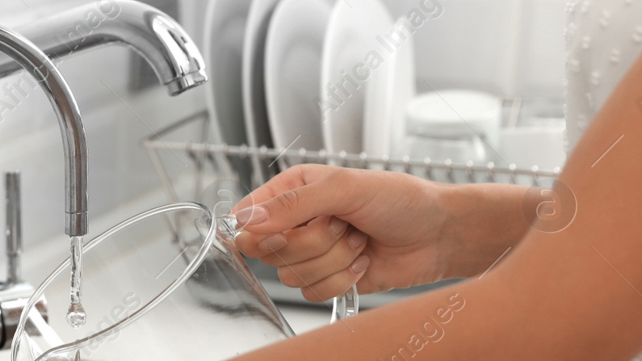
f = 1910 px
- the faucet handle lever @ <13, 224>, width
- It's about 0.01 m across.
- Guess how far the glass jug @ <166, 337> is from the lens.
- That's 0.97 m.
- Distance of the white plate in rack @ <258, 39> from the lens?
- The white plate in rack @ <258, 39> sits about 1.44 m away.
